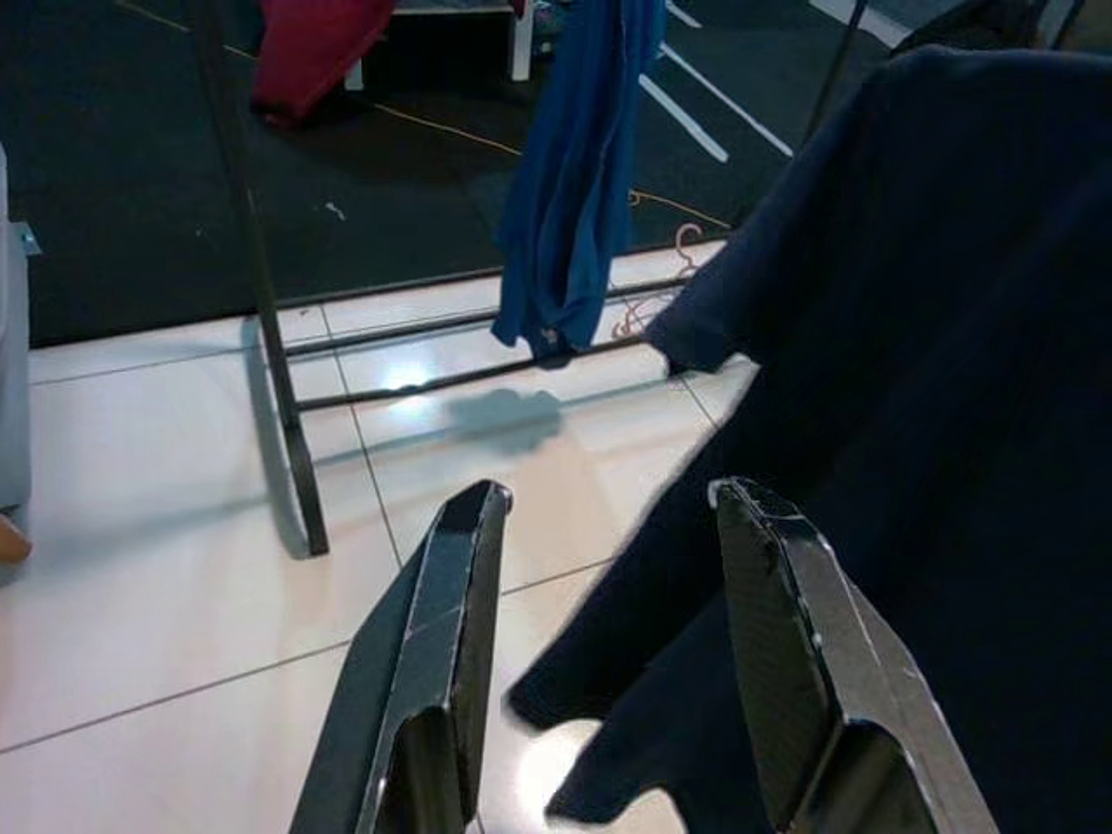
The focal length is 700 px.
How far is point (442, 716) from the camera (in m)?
0.067
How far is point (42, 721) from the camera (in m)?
0.731
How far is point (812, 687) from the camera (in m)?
0.071
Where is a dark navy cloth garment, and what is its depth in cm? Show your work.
Location: (565, 221)
Edge pixels: (521, 162), (630, 184)
Span in the image = √((630 - 521)² + (184 - 162)²) = 111 px
Physical span ≈ 13.4 cm
Depth = focal length · physical span / span in the image = 700 · 13.4 / 111 = 84.5 cm
